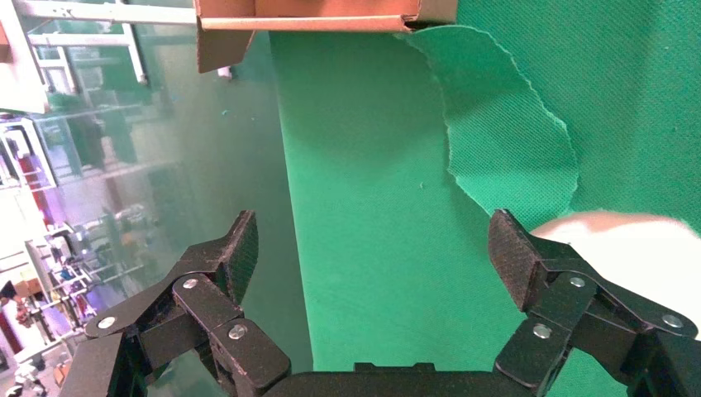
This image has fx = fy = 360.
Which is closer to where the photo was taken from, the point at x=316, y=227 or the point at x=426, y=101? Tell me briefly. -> The point at x=426, y=101 is nearer.
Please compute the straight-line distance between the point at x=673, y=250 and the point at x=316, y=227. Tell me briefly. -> Straight line: 25.1 cm.
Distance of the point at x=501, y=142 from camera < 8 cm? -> No
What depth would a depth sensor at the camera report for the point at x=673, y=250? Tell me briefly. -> Somewhere near 17.4 cm.
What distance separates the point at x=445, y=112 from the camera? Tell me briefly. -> The camera is 22.1 cm from the point at x=445, y=112.
